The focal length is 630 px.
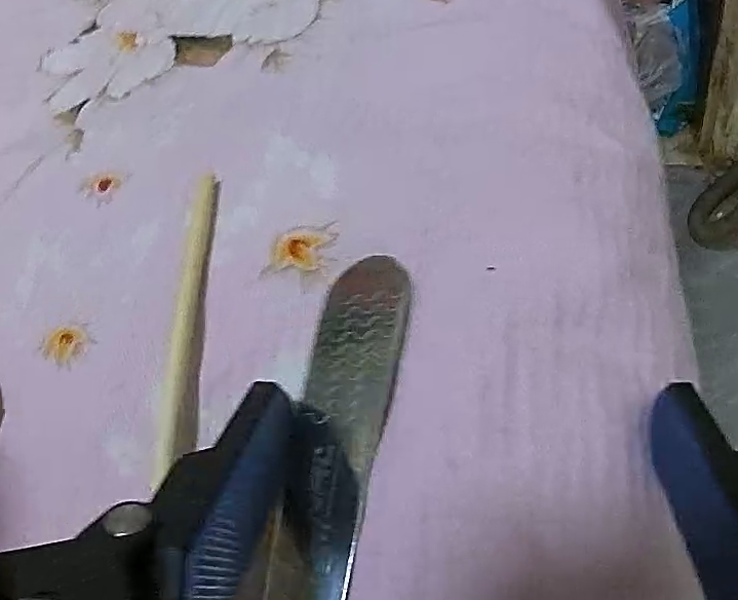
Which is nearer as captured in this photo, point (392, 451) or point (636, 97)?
point (392, 451)

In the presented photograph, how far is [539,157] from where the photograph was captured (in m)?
0.146

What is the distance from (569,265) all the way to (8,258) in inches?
6.34

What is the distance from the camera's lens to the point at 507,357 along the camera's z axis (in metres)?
0.121

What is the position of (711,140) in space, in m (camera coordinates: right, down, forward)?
(0.592, -0.271, 0.954)

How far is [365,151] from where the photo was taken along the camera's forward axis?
158 millimetres

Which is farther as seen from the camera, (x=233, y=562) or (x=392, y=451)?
(x=392, y=451)

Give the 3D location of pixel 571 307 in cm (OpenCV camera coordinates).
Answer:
(4.1, 0.2, 12.4)

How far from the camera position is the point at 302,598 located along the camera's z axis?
105 millimetres

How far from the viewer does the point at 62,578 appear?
0.073m

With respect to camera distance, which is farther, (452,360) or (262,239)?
(262,239)

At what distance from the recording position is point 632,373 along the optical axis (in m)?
0.116

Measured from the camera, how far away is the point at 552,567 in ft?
0.326

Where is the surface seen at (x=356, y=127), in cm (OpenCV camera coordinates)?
(-0.4, -4.5, 16.4)

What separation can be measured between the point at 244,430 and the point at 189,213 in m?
0.077

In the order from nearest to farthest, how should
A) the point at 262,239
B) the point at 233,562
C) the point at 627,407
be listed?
the point at 233,562
the point at 627,407
the point at 262,239

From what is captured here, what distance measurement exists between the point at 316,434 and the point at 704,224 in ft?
3.183

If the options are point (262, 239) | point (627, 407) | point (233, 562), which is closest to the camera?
point (233, 562)

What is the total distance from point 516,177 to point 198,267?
0.080 m

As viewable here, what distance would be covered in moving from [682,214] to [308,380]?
99.8cm

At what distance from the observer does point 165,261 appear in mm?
154

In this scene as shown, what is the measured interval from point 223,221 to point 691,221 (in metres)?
0.960

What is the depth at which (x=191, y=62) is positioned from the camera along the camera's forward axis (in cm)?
20.5
